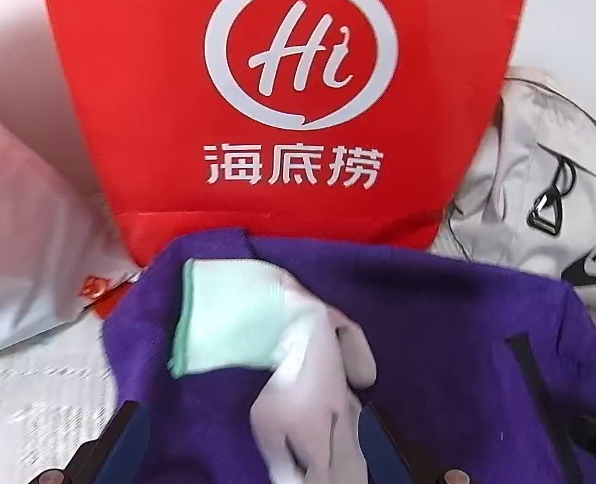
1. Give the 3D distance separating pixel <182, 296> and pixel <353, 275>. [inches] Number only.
4
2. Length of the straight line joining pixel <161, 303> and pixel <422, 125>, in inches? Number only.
7
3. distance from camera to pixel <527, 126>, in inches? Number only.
9
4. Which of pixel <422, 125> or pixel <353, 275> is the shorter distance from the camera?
pixel <422, 125>
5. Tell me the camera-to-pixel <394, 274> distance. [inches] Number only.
9
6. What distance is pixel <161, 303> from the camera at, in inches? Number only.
7
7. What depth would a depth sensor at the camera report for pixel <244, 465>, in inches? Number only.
6
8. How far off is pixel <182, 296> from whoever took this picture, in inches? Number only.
8
